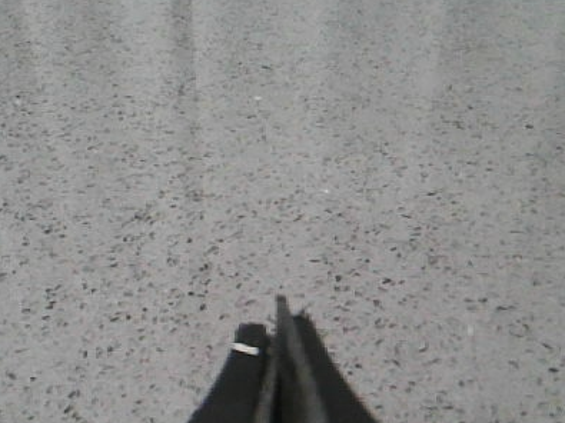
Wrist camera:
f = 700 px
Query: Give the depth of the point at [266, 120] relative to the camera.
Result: ~0.301 meters.
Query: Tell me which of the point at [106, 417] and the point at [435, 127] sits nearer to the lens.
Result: The point at [106, 417].
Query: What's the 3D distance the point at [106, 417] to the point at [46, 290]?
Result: ~0.053 meters.
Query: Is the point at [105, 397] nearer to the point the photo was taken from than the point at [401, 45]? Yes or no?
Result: Yes.
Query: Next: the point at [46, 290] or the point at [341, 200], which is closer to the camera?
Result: The point at [46, 290].
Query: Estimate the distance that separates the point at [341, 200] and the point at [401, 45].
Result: ~0.154 meters.
